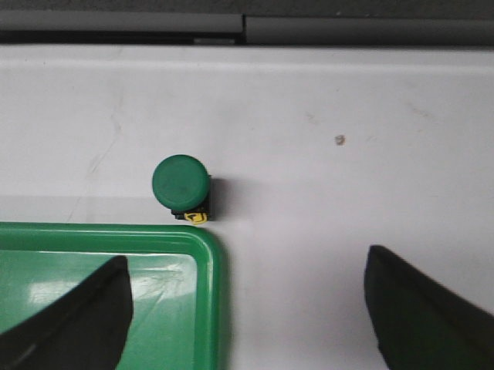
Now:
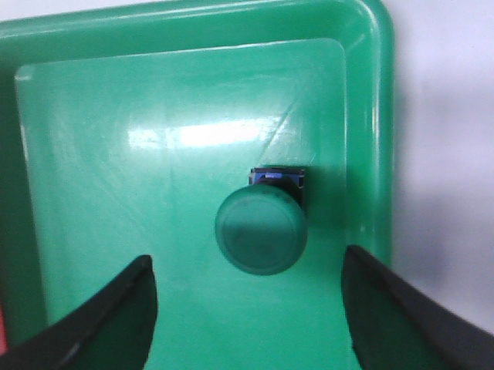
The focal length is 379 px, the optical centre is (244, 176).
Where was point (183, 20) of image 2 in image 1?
[88, 236]
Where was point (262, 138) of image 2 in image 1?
hidden
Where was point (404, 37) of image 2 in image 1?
[236, 259]
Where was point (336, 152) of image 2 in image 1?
[189, 336]
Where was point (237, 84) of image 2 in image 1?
hidden
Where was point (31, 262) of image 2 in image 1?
out of view
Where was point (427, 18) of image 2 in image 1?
[249, 248]
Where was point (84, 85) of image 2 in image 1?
out of view
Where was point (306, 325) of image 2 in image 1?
out of view
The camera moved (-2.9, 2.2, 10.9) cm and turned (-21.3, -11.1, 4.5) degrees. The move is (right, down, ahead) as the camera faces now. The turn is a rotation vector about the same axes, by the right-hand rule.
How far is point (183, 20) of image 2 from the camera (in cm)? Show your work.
In image 1: (88, 236)
Lens distortion: small
With the camera's turn undone = (88, 236) rotated by (21.3, 11.1, -4.5) degrees = (168, 102)
Shift in y = 102 - 20 = 82 px
Pixels from centre = 102 - 176 = -74 px
Depth = (focal length * move down - pixels from centre * move ahead) / shift = (379 * 2.2 - (-74) * 10.9) / 82 = (833.8 - (-806.6)) / 82 = 1640.4 / 82 = 20.0 cm
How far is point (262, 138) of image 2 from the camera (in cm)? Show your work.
In image 1: hidden, so can't triangulate
Estimated depth ≈ 22.8 cm
